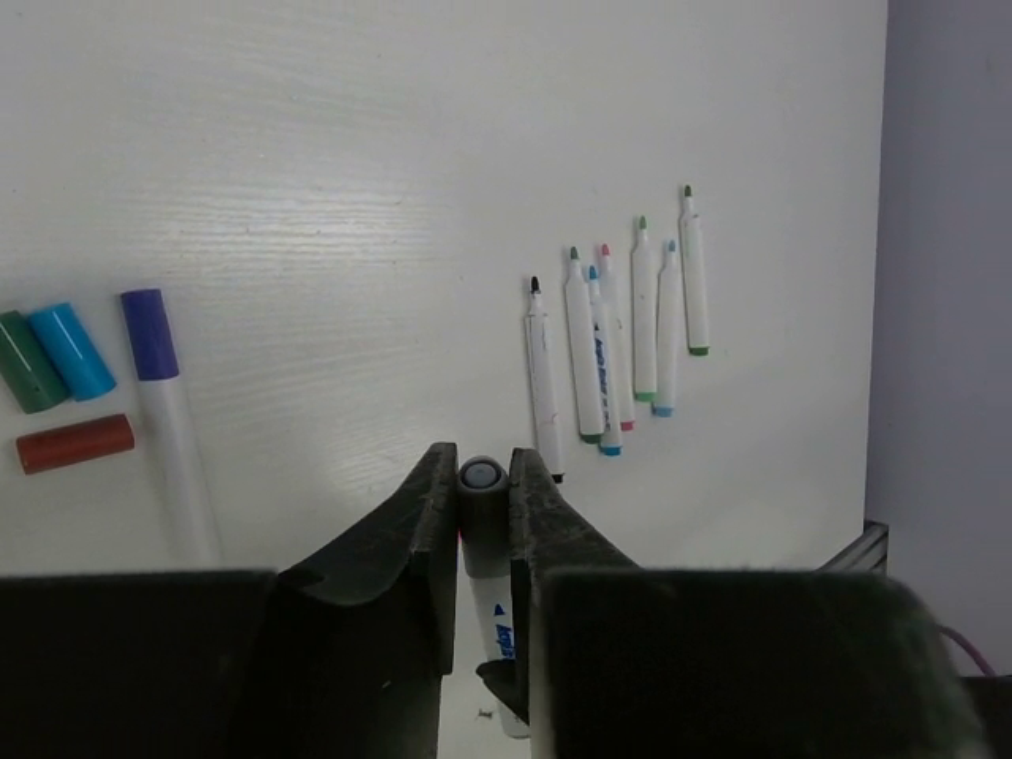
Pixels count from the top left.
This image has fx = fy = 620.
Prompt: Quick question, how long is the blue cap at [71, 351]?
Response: That's around 1.2 in.

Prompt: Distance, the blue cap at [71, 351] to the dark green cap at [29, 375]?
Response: My estimate is 0.5 in.

